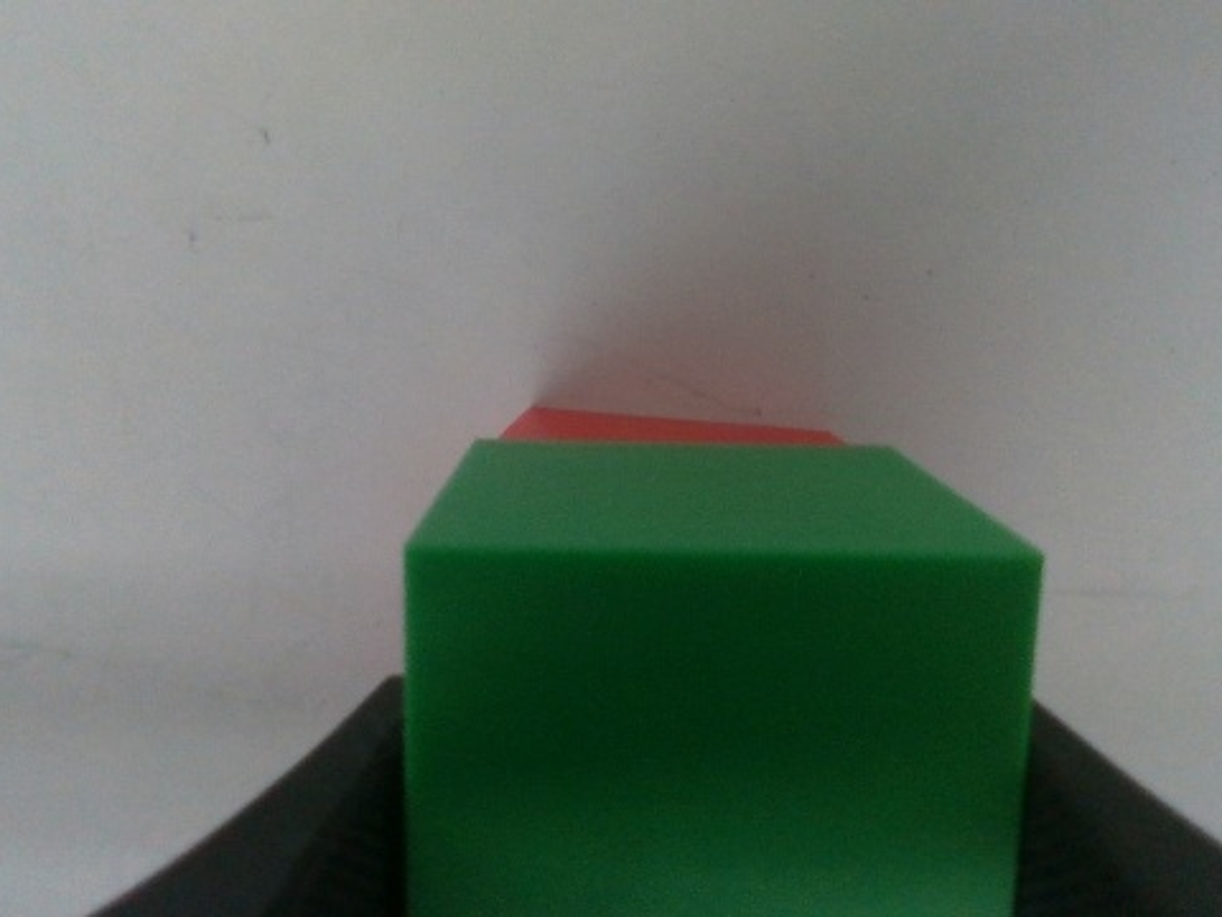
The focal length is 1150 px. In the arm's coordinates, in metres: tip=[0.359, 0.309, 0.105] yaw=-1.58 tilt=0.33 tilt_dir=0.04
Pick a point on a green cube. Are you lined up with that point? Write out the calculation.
Green cube: at (721, 689)
Going straight down, the gripper lands at: (682, 775)
Offset right in the image ≈ 0.003 m
Offset up in the image ≈ 0.014 m
Image right, in the arm's axes = (cos(yaw), sin(yaw)) = (cos(-1.58), sin(-1.58)) = (-0.009, -1.000)
Image up, in the arm's axes = (-sin(yaw), cos(yaw)) = (1.000, -0.009)
Move = offset right * image right + offset up * image up = 0.003 * (-0.009, -1.000) + 0.014 * (1.000, -0.009) = (0.014, -0.003) m
New position = tip + move = (0.359, 0.309) + (0.014, -0.003) = (0.373, 0.306) m
Distance to move = sqrt(0.014^2 + (-0.003)^2) = 0.014 m
Lined up (within 0.02 m)? 0.014 < 0.02, so yes
